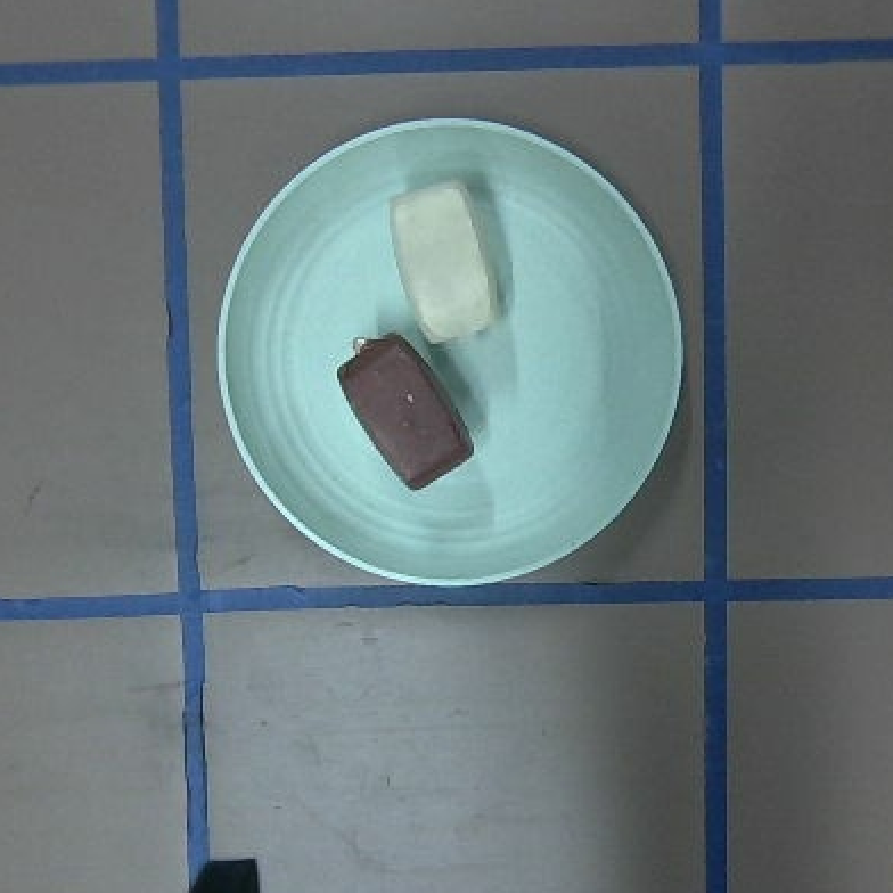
Query: Looking at this photo, what's the depth of the cream bun at (445, 263)?
Result: Approx. 428 millimetres.
Query: How much is the width of the cream bun at (445, 263)?
Result: Approx. 36 millimetres.
Query: Set the gripper width for the brown bun at (404, 408): how wide is it?
Result: Approx. 36 millimetres.
Query: Estimate the distance between the camera and the brown bun at (404, 408).
Result: Approx. 433 millimetres.
Query: Quick question, how long is the cream bun at (445, 263)?
Result: Approx. 62 millimetres.
Query: What is the length of the brown bun at (404, 408) at its widest or tallest, whichever is longer?
Result: Approx. 64 millimetres.
